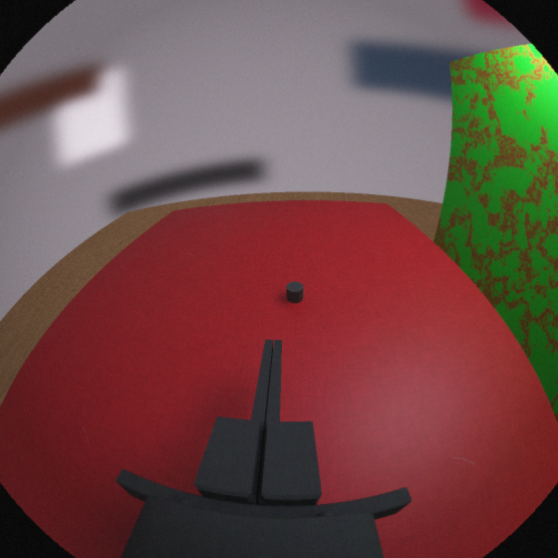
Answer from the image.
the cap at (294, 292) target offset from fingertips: right: 1.7 cm / up: 1.1 cm / forward: 9.8 cm
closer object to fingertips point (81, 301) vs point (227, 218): point (81, 301)
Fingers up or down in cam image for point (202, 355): down
